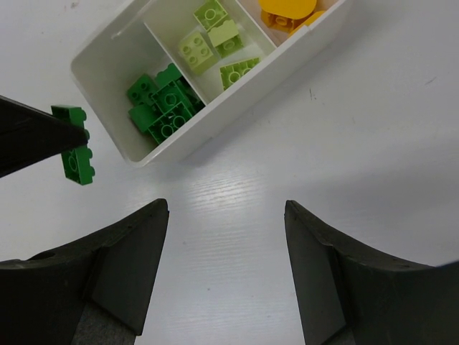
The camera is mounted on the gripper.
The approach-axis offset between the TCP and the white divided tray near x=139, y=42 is 23.1 cm.
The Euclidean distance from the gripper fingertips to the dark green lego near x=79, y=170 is 15.2 cm.
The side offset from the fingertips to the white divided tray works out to 10.5 cm to the left.
